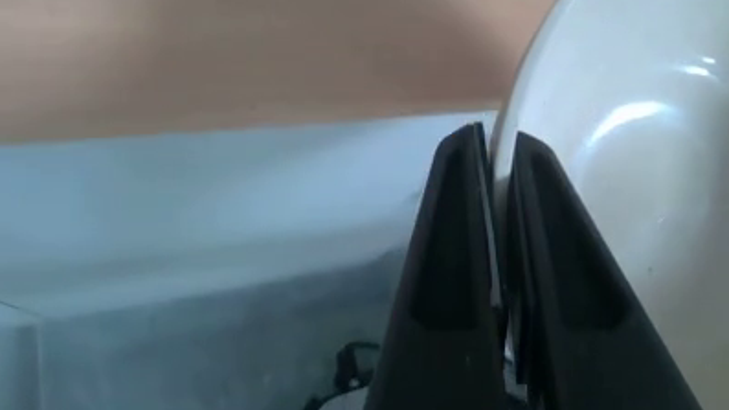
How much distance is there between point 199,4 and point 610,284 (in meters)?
0.151

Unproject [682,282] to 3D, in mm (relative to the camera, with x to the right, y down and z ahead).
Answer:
(90, 22, 161)

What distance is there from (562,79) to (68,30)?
0.132m

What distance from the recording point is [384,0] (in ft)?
0.669

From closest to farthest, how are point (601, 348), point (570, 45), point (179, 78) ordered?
point (601, 348) → point (570, 45) → point (179, 78)

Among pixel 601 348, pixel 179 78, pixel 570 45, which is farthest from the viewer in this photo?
pixel 179 78

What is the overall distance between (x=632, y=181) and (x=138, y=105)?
0.446 feet

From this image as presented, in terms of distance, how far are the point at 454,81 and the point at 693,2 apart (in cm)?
8.6

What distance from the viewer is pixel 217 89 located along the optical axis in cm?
17.9

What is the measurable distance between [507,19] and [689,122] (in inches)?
3.38

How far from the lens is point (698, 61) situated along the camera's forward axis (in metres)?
0.148

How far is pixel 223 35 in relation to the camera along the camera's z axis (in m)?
0.184

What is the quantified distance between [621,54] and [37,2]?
0.509ft

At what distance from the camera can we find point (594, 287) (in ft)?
0.275

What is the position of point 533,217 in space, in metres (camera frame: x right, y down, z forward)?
(0.027, 0.002, 0.092)

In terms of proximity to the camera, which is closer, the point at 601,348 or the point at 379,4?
the point at 601,348

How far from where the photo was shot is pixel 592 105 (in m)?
0.147

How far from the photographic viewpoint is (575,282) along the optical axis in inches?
3.32

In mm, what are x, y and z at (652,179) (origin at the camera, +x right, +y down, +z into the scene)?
(80, -7, 158)

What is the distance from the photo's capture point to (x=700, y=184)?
16.0 cm

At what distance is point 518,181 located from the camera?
0.099 metres

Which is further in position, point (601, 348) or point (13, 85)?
point (13, 85)
